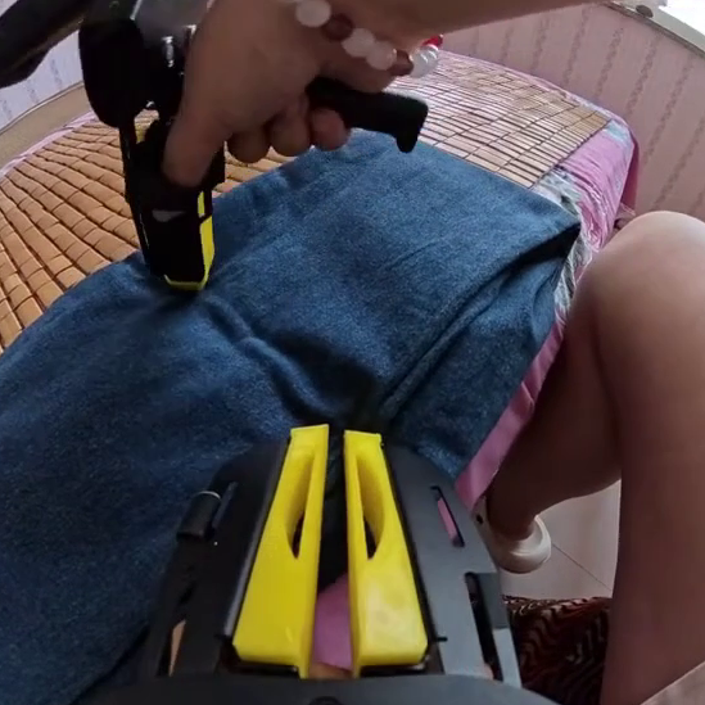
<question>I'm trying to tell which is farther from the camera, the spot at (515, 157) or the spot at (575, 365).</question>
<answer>the spot at (515, 157)</answer>
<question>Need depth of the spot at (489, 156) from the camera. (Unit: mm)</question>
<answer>441 millimetres</answer>
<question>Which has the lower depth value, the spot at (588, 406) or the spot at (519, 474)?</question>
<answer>the spot at (588, 406)</answer>
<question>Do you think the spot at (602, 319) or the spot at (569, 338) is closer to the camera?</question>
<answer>the spot at (602, 319)</answer>
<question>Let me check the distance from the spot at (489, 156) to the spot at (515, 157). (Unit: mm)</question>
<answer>46 millimetres</answer>
